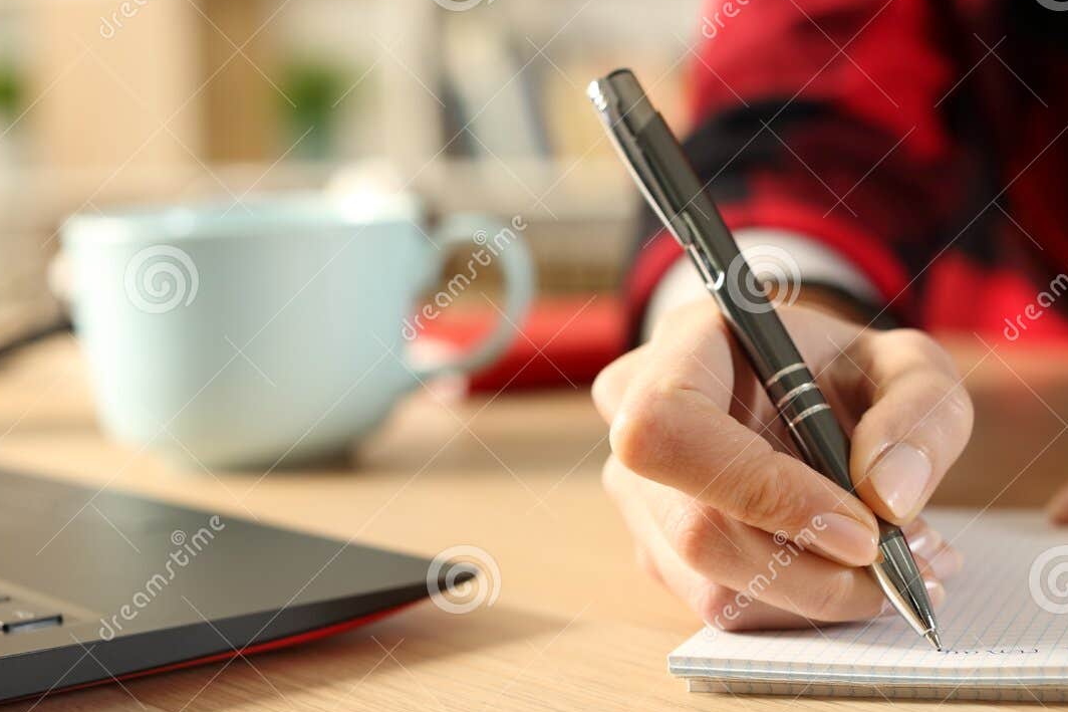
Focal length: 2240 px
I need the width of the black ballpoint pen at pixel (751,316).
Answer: About 1.0 cm
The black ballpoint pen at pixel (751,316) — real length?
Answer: About 14.9 cm
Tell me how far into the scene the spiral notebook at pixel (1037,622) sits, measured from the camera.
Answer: About 48.7 cm
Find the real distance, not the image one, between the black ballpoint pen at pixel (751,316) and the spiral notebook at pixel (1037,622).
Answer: About 9.3 cm
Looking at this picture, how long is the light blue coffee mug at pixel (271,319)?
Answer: About 14.3 cm
